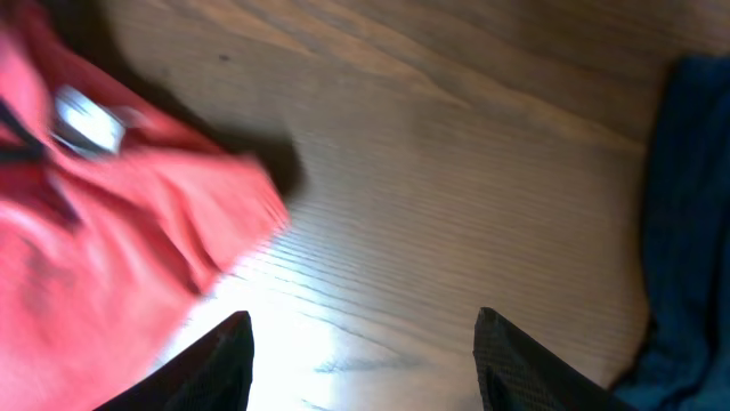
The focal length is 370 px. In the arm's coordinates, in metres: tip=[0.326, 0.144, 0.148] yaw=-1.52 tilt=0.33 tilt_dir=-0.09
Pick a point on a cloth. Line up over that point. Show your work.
Cloth: pixel (128, 226)
Where the gripper would land: (351, 230)
Offset right in the picture: about -0.145 m
Offset up in the picture: about 0.005 m
Picture right, in the arm's axes = (cos(yaw), sin(yaw)) = (cos(-1.52), sin(-1.52)) = (0.051, -0.999)
Picture up, in the arm's axes = (-sin(yaw), cos(yaw)) = (0.999, 0.051)
Move = offset right * picture right + offset up * picture up = -0.145 * (0.051, -0.999) + 0.005 * (0.999, 0.051) = (-0.002, 0.145) m
Target = tip + move = (0.326, 0.144) + (-0.002, 0.145) = (0.324, 0.289) m
Distance to move = sqrt((-0.002)^2 + 0.145^2) = 0.145 m
Lined up to begin with (within 0.02 m)? 0.145 >= 0.02, so no
